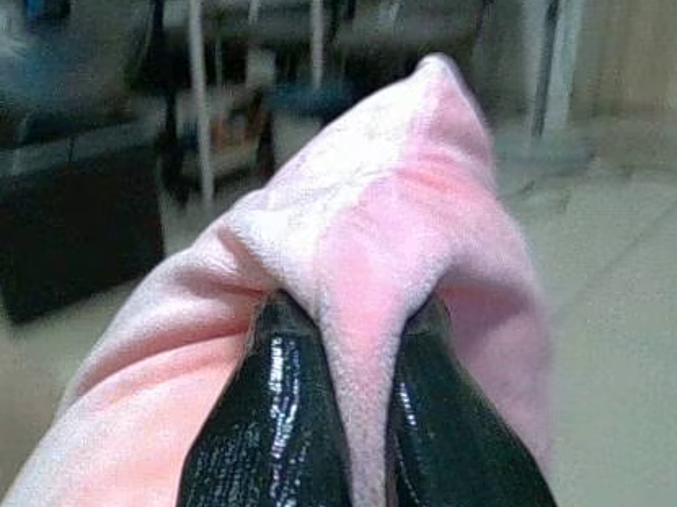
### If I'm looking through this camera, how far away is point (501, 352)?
Maybe 11.4 cm.

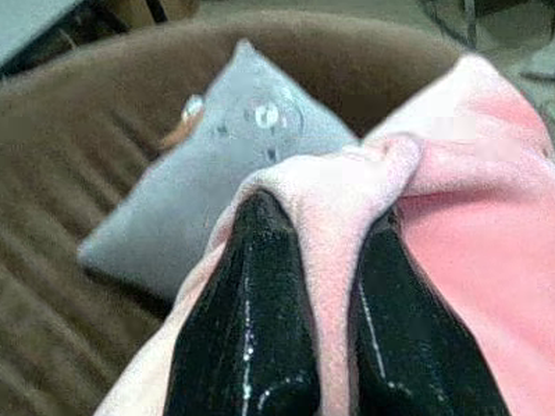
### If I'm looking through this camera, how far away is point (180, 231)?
Maybe 51.6 cm.

